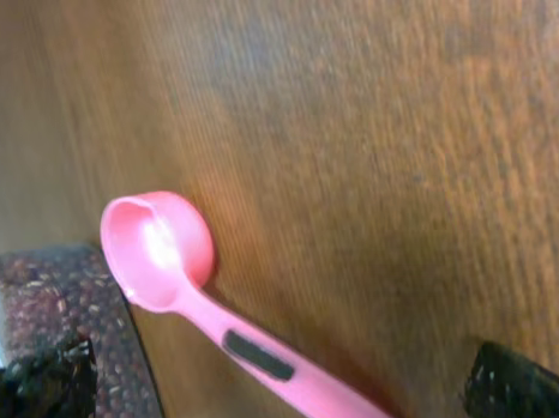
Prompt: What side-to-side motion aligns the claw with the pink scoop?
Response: Estimate: 6.5 centimetres left.

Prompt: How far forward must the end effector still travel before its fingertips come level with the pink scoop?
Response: 7.7 centimetres ahead.

